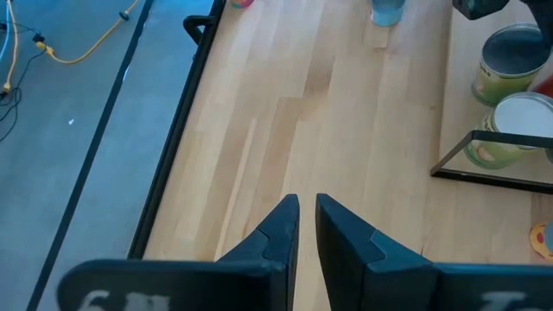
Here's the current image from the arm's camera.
Question: Move the jaws to point at the can @ (515, 50): how far each way, in centimetres?
Answer: right 27.7; up 6.4

Question: How much more forward travel do the fingers need to be level with the can @ (515, 50), in centimetres? Leave out the unit.
Answer: 26.7

